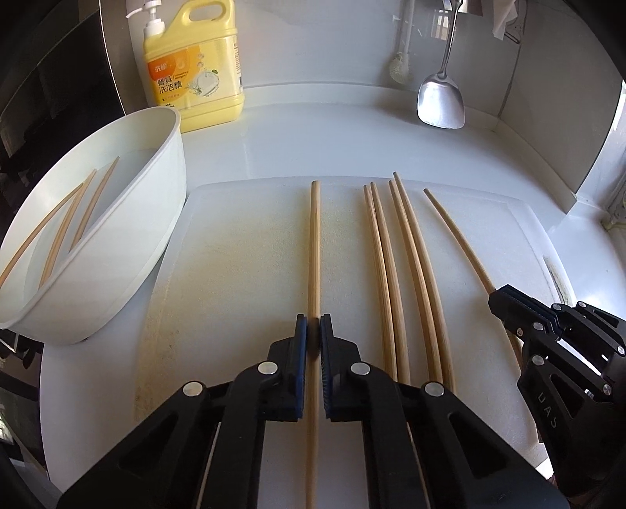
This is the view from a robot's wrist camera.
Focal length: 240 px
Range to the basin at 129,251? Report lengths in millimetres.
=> 122
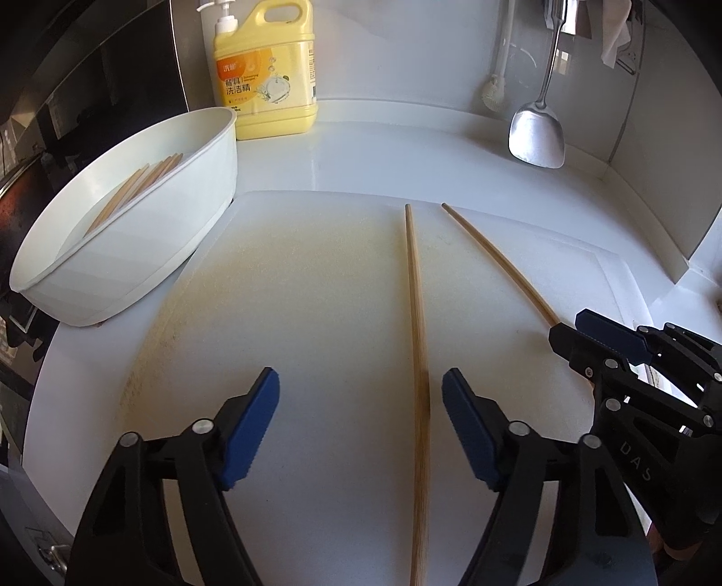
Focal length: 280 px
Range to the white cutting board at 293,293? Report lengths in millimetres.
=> 156
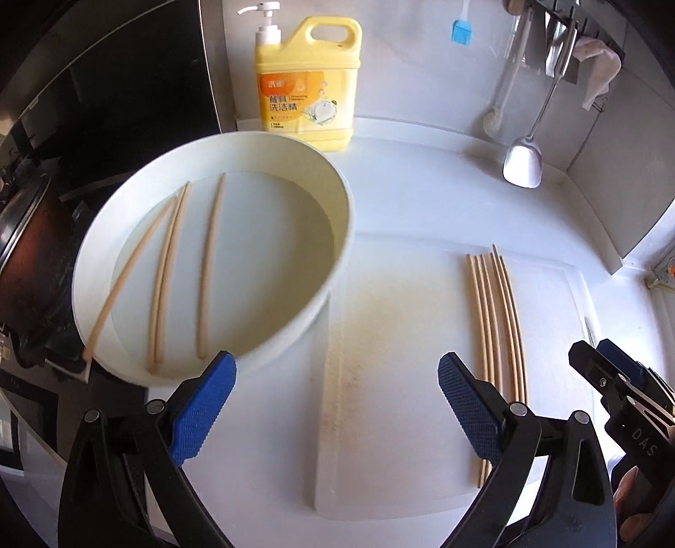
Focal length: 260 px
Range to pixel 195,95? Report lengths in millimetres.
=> 259
